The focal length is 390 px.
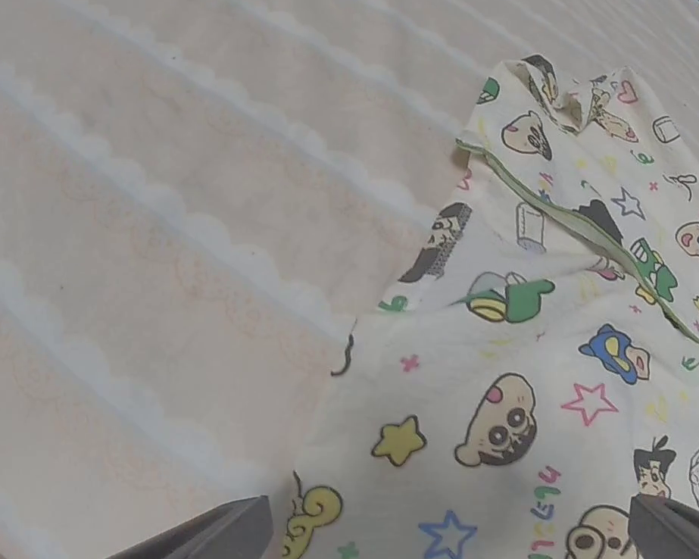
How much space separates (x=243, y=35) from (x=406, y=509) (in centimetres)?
29.1

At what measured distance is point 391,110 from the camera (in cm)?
23.8

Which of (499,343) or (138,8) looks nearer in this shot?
(499,343)

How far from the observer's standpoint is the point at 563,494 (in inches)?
5.81

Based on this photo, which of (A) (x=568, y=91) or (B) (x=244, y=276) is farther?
(A) (x=568, y=91)

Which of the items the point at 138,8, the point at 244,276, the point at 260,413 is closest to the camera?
the point at 260,413

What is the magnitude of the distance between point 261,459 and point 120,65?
9.49 inches

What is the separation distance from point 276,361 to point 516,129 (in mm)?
214

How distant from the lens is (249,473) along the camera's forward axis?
0.482 feet

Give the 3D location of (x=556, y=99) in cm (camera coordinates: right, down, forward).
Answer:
(16.0, -15.1, 27.5)

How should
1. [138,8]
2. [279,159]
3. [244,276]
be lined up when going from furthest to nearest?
[138,8]
[279,159]
[244,276]

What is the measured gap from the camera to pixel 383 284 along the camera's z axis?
0.620 ft

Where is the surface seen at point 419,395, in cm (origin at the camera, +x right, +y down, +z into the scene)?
(2.9, 4.9, 16.2)

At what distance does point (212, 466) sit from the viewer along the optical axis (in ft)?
0.479

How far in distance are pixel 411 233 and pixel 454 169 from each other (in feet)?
0.183

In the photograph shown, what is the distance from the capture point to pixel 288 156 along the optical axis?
0.212 m

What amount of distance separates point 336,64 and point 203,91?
0.282ft

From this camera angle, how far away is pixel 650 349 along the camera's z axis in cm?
19.1

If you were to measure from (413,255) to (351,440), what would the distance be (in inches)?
3.74

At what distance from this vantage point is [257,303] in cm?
17.7

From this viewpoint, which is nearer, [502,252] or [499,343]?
[499,343]

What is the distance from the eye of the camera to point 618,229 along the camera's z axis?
22.1cm

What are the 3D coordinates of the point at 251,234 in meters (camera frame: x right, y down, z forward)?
(-0.047, -0.021, 0.190)
